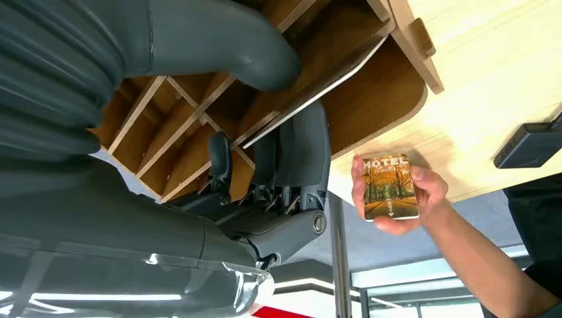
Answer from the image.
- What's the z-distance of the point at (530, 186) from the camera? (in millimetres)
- It's roughly 741mm from the lens.
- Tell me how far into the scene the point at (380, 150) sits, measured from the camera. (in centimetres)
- I'd estimate 47.1cm.
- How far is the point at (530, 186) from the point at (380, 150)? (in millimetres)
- It comes to 550mm.
